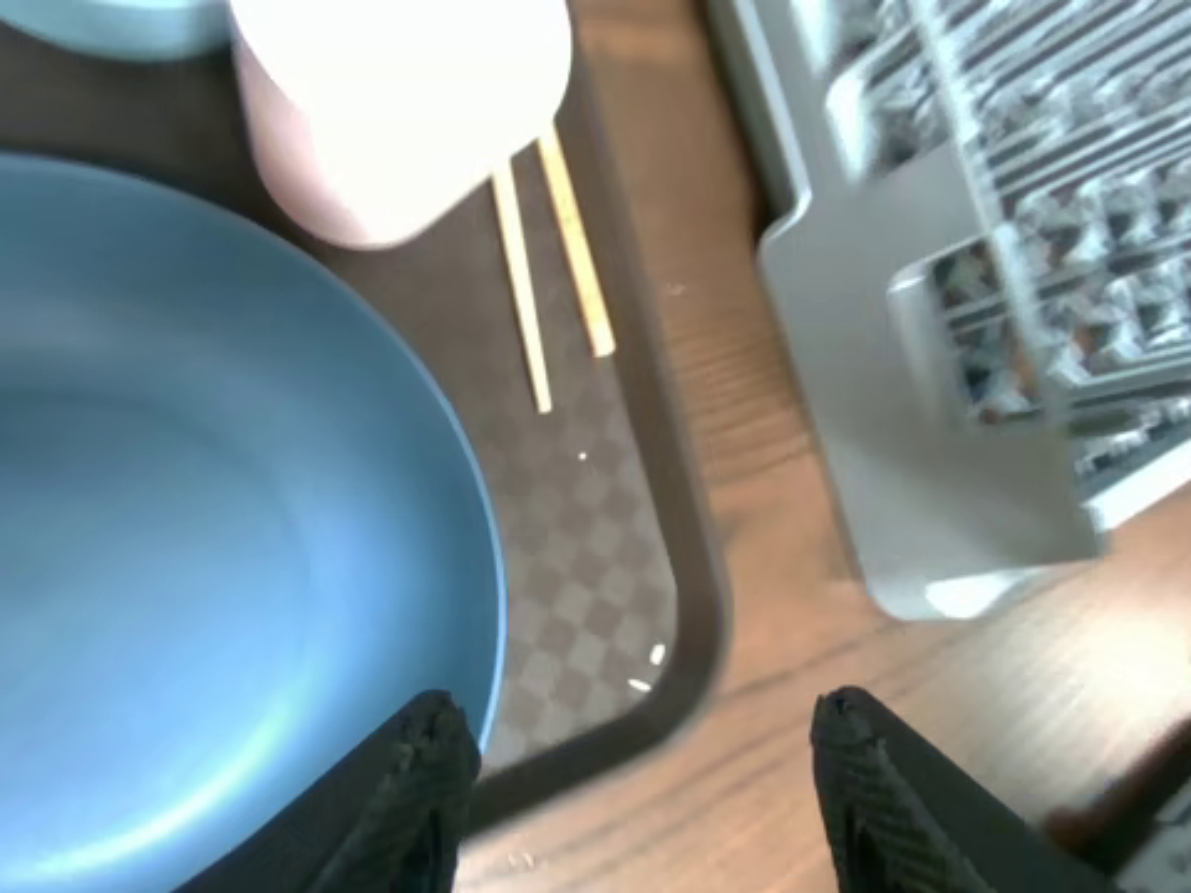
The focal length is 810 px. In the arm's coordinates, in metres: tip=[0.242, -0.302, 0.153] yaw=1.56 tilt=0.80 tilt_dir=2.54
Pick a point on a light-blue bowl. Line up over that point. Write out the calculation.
Light-blue bowl: pixel (140, 38)
Spot straight below the gripper: (353, 648)
Error right in the picture: about -0.070 m
Error up in the picture: about 0.165 m
Picture right, in the arm's axes = (cos(yaw), sin(yaw)) = (cos(1.56), sin(1.56)) = (0.011, 1.000)
Picture up, in the arm's axes = (-sin(yaw), cos(yaw)) = (-1.000, 0.011)
Move = error right * picture right + error up * picture up = -0.070 * (0.011, 1.000) + 0.165 * (-1.000, 0.011) = (-0.166, -0.068) m
Target = tip + move = (0.242, -0.302) + (-0.166, -0.068) = (0.076, -0.370) m
Distance to move = sqrt((-0.166)^2 + (-0.068)^2) = 0.179 m
Lined up before moving (within 0.02 m)? 0.179 >= 0.02, so no
